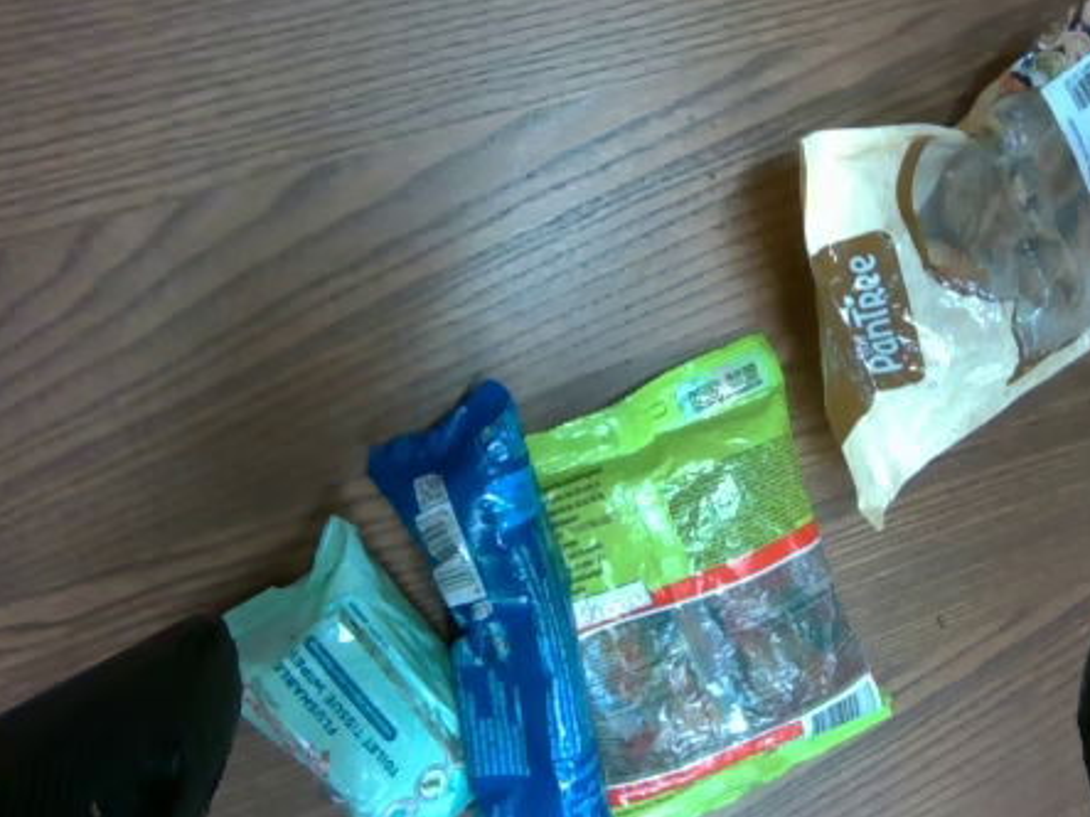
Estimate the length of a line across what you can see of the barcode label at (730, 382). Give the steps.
Physical size ≈ 3.6 cm
Opposite edges: (680, 406), (758, 370)
Size in pixels = √((758 - 680)² + (406 - 370)²) = 86 px
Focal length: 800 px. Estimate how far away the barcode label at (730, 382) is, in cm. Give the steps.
Distance = focal length · physical size / size in pixels = 800 · 3.6 / 86 = 33.5 cm
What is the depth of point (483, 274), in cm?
31.2
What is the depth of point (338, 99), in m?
0.29
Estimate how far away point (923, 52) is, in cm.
34.3
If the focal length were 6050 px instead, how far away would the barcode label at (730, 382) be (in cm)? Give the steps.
Distance = focal length · physical size / size in pixels = 6050 · 3.6 / 86 = 253.3 cm
